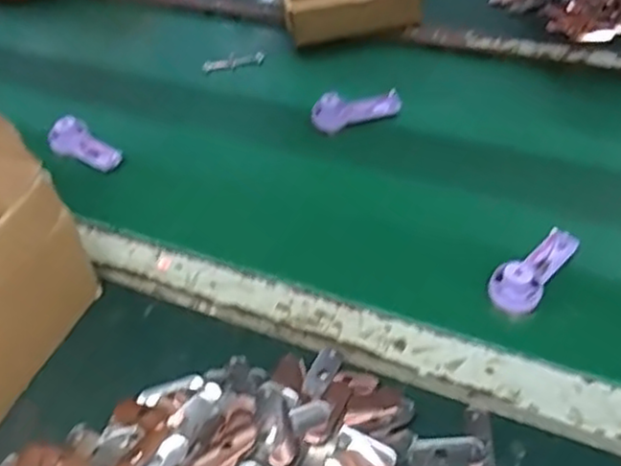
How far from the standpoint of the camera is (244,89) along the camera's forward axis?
81.5 centimetres

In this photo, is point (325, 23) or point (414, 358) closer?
point (414, 358)

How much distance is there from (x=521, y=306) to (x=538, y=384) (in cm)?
6.9

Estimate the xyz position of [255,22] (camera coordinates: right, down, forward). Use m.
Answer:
(-0.072, -0.275, 0.919)

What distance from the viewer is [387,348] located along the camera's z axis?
537 millimetres

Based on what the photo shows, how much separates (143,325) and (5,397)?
0.11m

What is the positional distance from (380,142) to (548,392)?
327mm

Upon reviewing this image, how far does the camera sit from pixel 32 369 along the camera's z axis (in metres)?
0.55

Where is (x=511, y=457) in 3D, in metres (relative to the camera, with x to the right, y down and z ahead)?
(0.133, 0.149, 0.470)

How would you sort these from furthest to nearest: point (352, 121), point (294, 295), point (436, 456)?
point (352, 121)
point (294, 295)
point (436, 456)

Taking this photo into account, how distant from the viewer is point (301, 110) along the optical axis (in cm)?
78.3

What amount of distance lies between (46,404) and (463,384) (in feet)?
1.01

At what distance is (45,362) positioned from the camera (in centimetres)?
56.1

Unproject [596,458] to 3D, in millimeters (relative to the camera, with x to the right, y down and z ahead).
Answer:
(188, 148, 463)

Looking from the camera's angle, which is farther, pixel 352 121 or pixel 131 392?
pixel 352 121

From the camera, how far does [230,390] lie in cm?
52.0

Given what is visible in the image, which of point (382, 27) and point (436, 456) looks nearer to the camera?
point (436, 456)

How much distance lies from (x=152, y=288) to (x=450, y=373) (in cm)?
26.0

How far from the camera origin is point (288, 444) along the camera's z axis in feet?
1.58

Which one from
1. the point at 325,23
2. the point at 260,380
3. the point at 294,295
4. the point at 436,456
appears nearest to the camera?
the point at 436,456

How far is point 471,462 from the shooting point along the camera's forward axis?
468 mm

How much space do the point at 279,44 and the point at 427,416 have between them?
1.767 ft

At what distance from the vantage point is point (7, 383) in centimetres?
52.0
